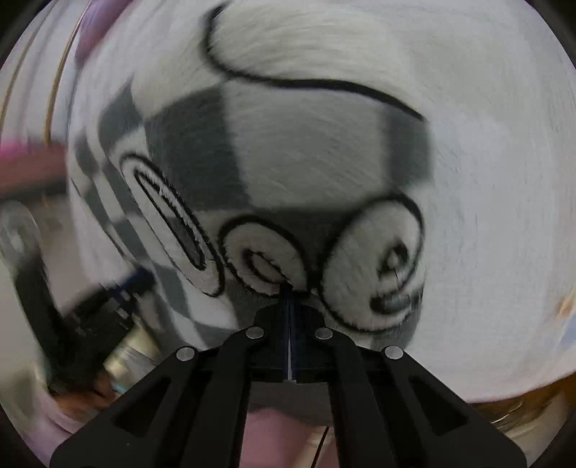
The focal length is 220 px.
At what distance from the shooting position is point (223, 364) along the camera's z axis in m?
0.062

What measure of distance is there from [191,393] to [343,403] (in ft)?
0.156

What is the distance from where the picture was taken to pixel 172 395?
0.153ft

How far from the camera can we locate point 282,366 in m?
0.067

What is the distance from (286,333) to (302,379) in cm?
2.1

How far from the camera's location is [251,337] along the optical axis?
78 millimetres

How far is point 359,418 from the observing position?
4.1 cm

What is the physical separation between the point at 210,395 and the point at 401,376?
0.198 ft

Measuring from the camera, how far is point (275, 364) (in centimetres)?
6.8

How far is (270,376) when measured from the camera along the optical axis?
68 mm

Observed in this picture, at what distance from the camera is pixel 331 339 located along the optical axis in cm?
7.7

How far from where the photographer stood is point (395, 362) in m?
0.063

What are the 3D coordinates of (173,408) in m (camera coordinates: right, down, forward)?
(-0.032, 0.049, 0.042)

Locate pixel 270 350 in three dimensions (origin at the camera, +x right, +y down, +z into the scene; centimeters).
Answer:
(-0.7, 4.3, 7.5)

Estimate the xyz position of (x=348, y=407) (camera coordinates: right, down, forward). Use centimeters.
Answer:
(1.6, 4.7, 4.5)
